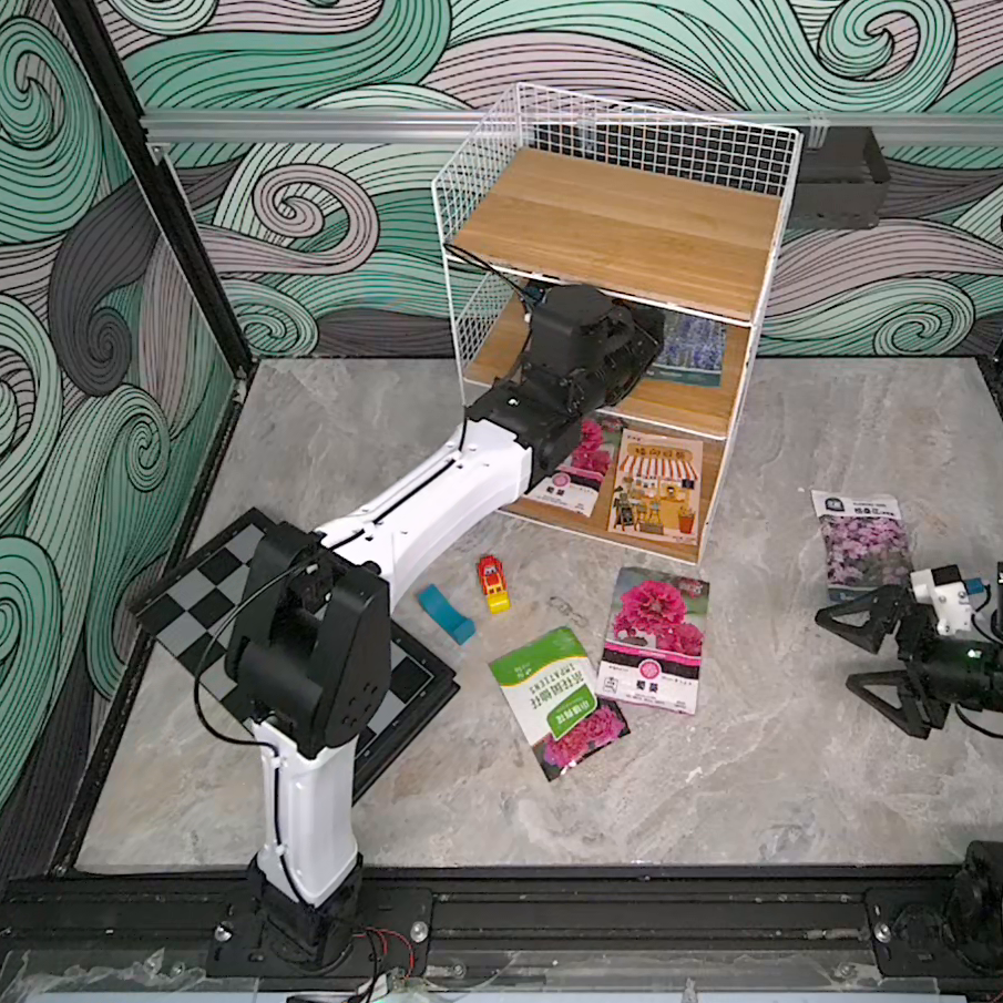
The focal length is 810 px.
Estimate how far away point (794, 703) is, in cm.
90.0
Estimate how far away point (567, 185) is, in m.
0.832
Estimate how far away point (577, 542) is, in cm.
103.4
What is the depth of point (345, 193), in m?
1.071
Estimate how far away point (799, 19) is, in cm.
89.5
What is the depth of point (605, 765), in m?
0.855
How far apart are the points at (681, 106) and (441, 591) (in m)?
0.654
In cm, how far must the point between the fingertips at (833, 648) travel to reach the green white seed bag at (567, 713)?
29.4
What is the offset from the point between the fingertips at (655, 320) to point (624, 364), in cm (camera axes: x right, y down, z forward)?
-3.8, 5.4, -10.1
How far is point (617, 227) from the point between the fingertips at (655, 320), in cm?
12.2
